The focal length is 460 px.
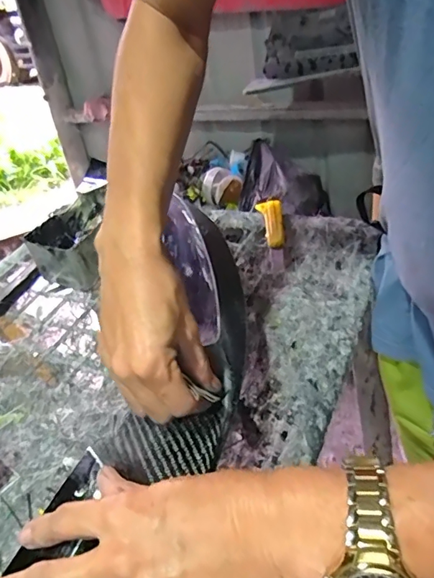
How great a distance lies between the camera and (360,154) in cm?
195.5

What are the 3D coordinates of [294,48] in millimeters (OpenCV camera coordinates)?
(217, -675, 1293)

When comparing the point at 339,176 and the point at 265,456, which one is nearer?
the point at 265,456

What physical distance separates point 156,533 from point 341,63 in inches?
53.49

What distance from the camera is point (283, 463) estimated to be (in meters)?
0.405

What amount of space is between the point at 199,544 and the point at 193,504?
0.060ft

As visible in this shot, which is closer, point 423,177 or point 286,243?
point 423,177

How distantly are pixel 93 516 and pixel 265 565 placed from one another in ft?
0.300

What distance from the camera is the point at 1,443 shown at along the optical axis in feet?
1.596

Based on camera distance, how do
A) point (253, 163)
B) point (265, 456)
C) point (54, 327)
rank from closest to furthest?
point (265, 456) < point (54, 327) < point (253, 163)

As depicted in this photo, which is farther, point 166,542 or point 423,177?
point 423,177

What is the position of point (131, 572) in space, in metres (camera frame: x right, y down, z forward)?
(-0.041, 0.135, 0.219)

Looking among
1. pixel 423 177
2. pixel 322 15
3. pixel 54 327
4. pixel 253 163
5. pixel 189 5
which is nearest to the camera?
pixel 423 177

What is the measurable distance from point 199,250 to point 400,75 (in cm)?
29.3

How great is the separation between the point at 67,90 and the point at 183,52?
7.172 ft

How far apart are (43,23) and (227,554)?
246.5 centimetres

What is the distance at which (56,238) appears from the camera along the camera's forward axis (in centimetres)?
73.8

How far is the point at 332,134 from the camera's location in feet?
5.993

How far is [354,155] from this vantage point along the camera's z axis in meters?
1.963

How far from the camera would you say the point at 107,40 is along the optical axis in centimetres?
200.7

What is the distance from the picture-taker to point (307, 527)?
21.5cm

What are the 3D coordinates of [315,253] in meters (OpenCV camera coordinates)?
(0.135, -0.048, 0.633)

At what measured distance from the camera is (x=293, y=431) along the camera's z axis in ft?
1.396
